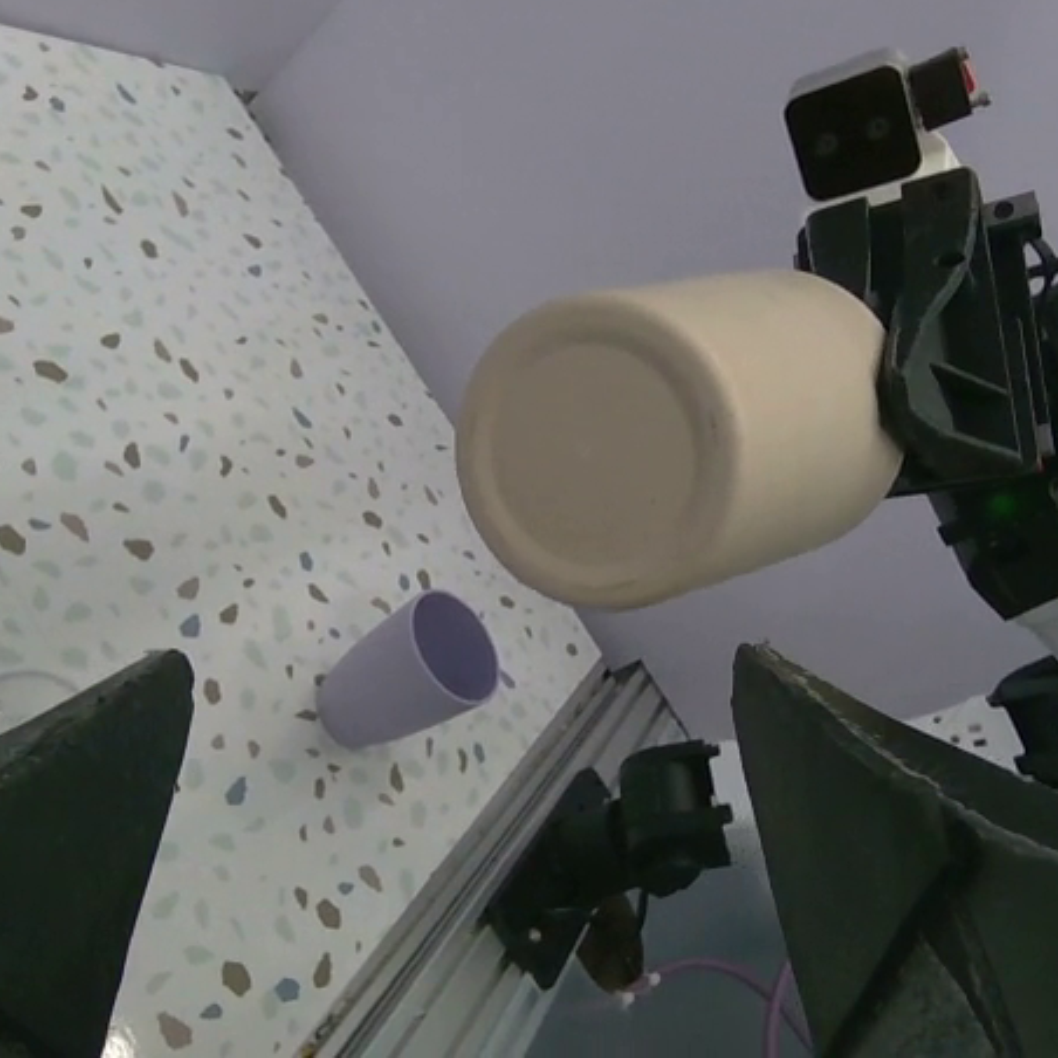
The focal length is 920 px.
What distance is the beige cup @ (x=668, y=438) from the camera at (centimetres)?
16.2 centimetres

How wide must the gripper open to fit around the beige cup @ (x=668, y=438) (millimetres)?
55 millimetres

